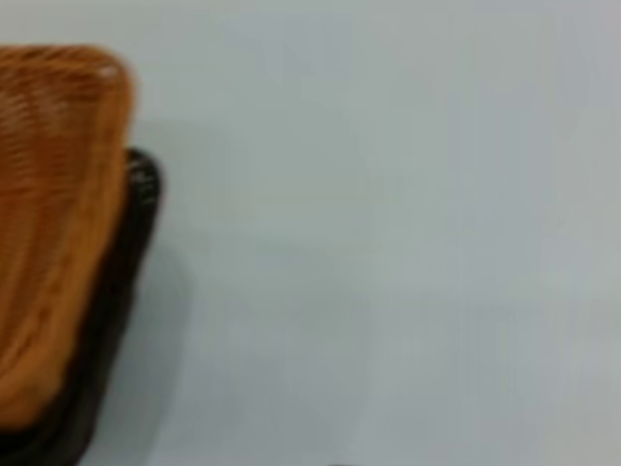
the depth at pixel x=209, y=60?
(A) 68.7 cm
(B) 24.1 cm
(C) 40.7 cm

A

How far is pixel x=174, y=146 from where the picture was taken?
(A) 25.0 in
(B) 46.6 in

A

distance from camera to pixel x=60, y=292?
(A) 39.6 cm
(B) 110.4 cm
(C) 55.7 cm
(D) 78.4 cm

A

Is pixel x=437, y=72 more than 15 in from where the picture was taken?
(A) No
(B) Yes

B

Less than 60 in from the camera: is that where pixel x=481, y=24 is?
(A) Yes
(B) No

A

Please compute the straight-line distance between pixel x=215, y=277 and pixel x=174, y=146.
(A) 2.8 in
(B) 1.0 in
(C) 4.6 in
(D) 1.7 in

C

